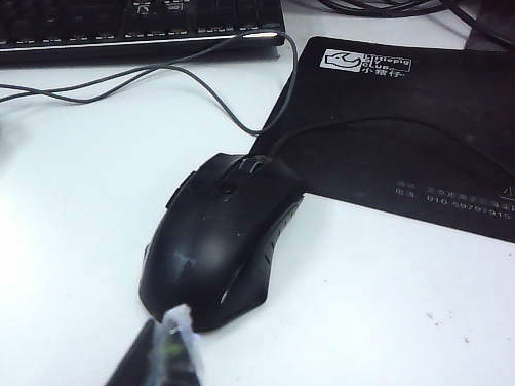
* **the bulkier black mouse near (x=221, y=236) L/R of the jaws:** right
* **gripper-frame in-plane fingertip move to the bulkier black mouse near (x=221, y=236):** 0.015 m right, 0.073 m down
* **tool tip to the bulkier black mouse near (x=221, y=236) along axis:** 0.105 m
